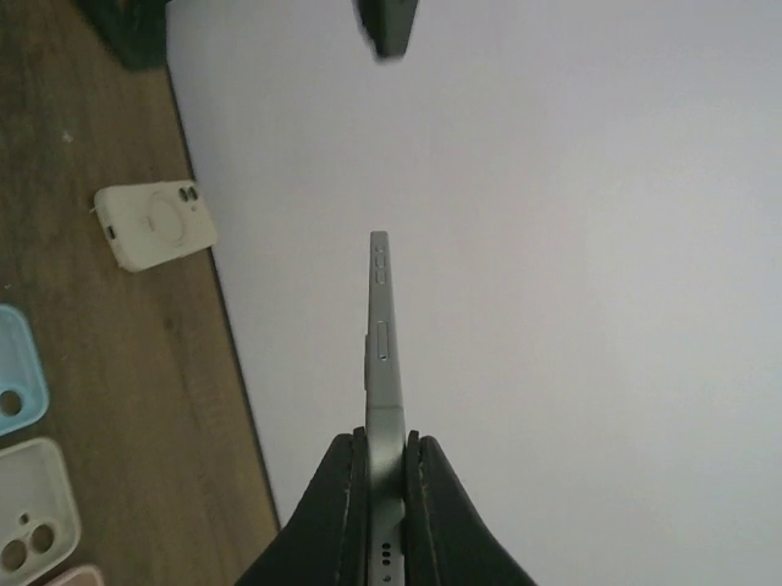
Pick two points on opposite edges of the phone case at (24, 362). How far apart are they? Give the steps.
True size ≈ 7.0 cm
Edge pixels: (24, 315), (24, 426)
Size in the image = 426 - 315 = 111 px
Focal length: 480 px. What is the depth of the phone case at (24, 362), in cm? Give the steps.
Depth = focal length · true size / size in the image = 480 · 7.0 / 111 = 30.3 cm
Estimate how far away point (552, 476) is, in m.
0.50
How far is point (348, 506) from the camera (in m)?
0.07
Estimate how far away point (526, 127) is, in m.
0.50
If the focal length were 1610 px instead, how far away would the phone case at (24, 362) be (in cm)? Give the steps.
Depth = focal length · true size / size in the image = 1610 · 7.0 / 111 = 101.5 cm
